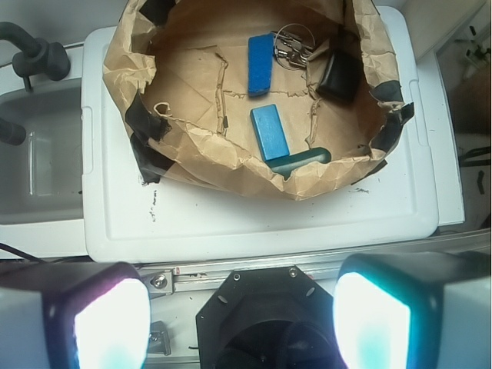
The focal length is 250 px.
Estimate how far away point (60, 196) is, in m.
0.319
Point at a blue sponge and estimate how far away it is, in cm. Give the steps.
Location: (261, 64)
Edge pixels: (260, 35), (260, 95)
Span in pixels = 95 − 35 = 60 px
True span ≈ 7.2 cm
Depth = focal length × true span / span in pixels = 250 × 7.2 / 60 = 30.0 cm
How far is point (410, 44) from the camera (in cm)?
29.7
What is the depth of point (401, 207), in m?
0.288
